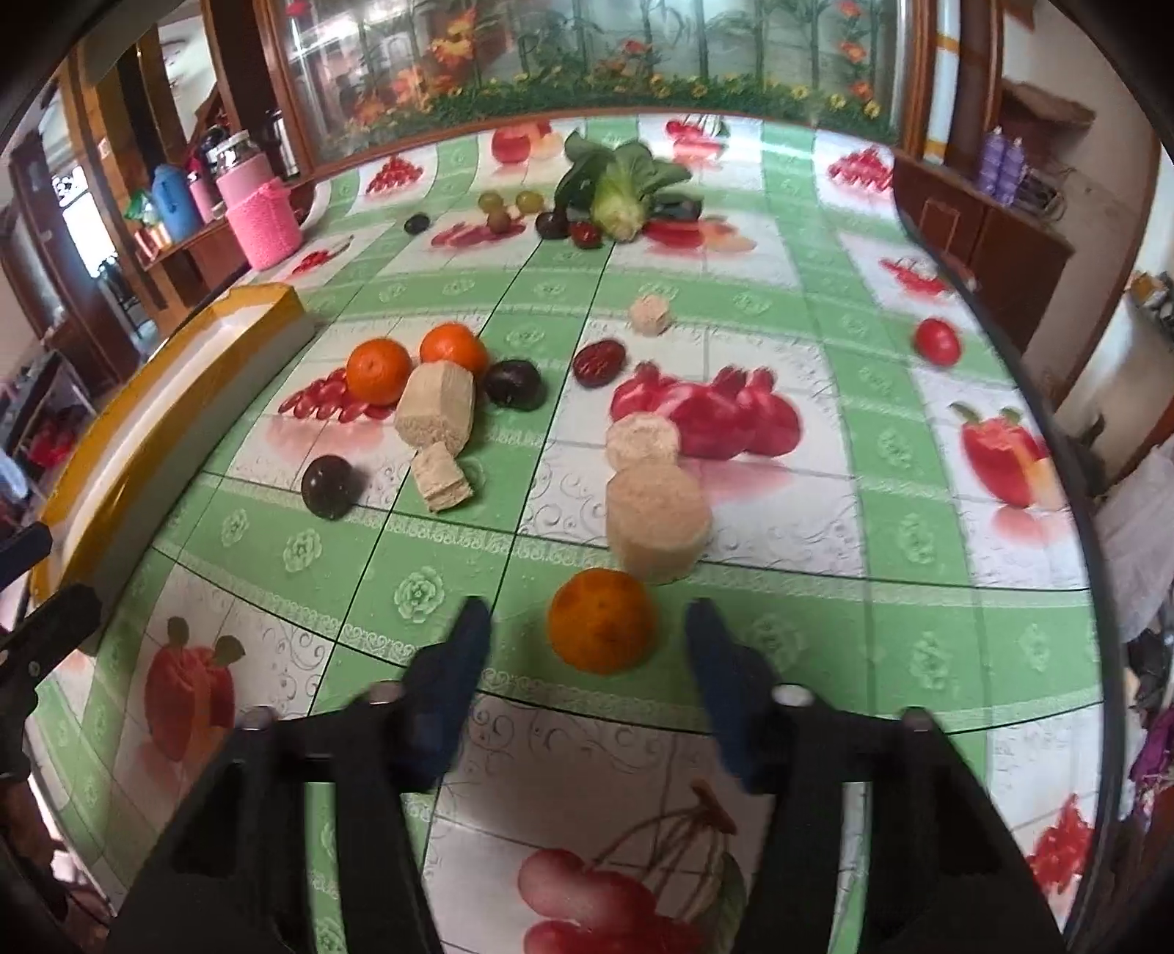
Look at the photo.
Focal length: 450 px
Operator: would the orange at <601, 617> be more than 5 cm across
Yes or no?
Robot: No.
